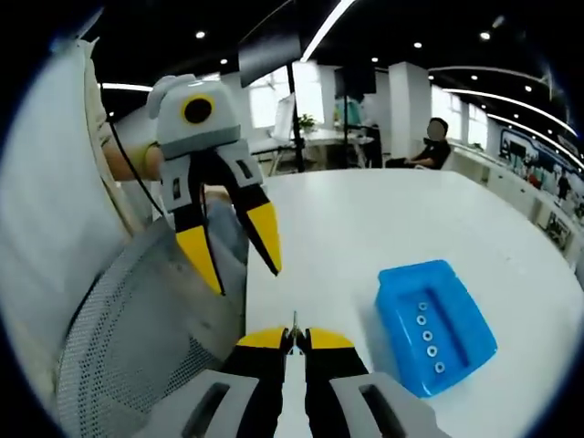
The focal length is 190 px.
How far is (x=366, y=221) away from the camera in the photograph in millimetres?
428

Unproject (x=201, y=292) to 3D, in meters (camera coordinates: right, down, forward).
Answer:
(-0.130, 0.082, 0.237)

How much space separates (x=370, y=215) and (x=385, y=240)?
0.337 ft

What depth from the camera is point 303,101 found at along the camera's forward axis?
135.61 inches

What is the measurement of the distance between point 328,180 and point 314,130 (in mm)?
2725

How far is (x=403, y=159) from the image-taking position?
181.0cm

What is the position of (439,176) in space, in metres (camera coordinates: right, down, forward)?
(0.716, -0.281, 0.727)

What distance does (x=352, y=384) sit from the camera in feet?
0.155

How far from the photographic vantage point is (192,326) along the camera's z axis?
207 millimetres

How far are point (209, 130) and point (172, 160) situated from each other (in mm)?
43

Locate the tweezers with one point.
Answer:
[294, 321]

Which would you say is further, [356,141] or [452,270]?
[356,141]

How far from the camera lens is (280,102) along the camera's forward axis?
0.861 metres

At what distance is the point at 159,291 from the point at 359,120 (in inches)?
77.89

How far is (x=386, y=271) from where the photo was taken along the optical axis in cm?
22.4

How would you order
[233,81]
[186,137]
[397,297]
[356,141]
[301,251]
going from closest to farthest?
[186,137]
[397,297]
[301,251]
[356,141]
[233,81]

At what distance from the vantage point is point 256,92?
3189mm

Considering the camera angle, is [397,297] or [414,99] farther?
[414,99]

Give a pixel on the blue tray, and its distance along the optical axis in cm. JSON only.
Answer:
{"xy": [433, 323], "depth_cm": 19.3}
